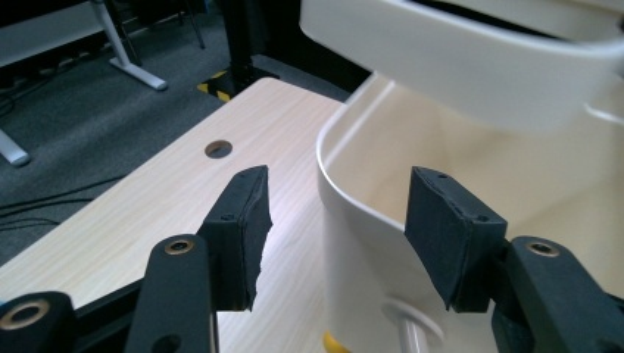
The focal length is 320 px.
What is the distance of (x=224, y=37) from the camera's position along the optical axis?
2.255 m

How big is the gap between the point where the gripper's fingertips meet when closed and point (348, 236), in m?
0.042

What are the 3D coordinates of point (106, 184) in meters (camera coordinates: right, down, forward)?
(-0.860, 0.034, 1.332)

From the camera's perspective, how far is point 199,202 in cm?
49.9

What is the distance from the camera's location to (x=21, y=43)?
1.539m

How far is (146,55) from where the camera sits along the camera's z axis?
2082 millimetres

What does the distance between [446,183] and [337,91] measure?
1597 mm

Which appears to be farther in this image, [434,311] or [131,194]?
[131,194]

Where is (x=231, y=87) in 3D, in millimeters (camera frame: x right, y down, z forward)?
(-451, -504, 1803)

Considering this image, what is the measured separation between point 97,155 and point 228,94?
0.703m

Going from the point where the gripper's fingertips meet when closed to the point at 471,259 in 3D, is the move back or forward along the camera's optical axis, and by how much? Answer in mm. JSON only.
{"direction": "back", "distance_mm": 42}

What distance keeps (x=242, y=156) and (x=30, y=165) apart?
1405 millimetres

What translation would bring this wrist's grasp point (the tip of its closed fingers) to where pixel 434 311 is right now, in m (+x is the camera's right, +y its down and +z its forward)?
(0.048, 0.056, 0.036)

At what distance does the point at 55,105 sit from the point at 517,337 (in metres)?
2.211

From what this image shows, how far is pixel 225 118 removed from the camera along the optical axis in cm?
64.2

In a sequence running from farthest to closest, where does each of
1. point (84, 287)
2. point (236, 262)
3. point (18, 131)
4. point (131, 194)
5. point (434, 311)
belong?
point (18, 131) > point (131, 194) > point (84, 287) > point (434, 311) > point (236, 262)

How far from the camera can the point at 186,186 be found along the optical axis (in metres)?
0.520

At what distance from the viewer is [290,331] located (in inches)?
14.64

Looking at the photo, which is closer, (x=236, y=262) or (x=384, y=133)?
(x=236, y=262)

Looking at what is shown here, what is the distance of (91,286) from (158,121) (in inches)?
54.21

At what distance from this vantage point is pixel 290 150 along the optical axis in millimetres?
580

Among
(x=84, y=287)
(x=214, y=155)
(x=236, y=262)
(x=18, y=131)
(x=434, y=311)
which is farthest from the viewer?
(x=18, y=131)

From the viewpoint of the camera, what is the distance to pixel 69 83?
1850 millimetres

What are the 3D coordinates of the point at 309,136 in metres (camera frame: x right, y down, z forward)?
(-0.003, -0.077, 0.607)

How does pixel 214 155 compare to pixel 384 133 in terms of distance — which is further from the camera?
pixel 214 155

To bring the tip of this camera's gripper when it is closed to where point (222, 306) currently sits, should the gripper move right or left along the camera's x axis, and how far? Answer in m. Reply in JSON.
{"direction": "left", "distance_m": 0.032}

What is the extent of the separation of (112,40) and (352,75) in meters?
1.411
